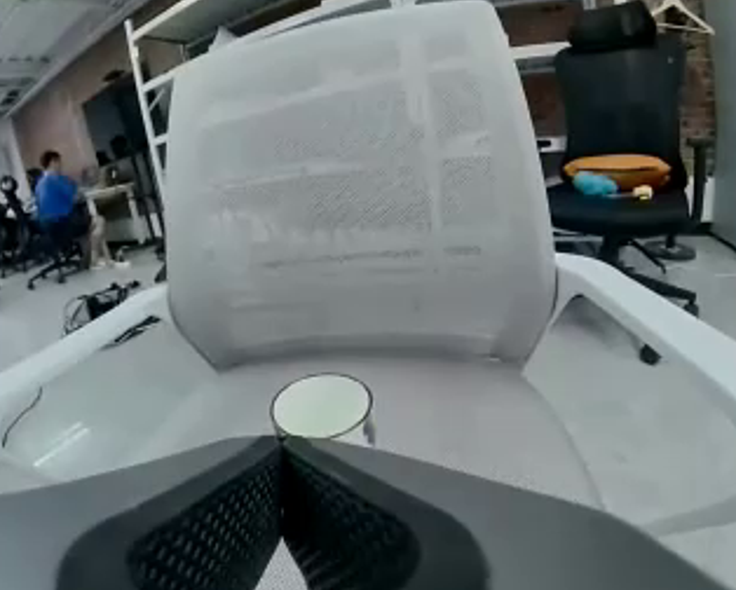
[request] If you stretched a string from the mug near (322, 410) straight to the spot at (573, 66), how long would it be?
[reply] Looks like 159.3 centimeters.
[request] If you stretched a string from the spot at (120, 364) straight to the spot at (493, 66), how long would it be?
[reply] Looks like 151.2 centimeters.
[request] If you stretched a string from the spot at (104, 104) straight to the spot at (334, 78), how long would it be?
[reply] Looks like 340.8 centimeters.
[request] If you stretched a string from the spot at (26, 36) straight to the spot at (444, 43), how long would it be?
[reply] Looks like 499.0 centimeters.
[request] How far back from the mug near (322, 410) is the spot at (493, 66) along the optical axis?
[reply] Close to 9.6 centimeters.
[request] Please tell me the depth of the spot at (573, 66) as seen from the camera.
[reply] 119.4 centimeters or so.
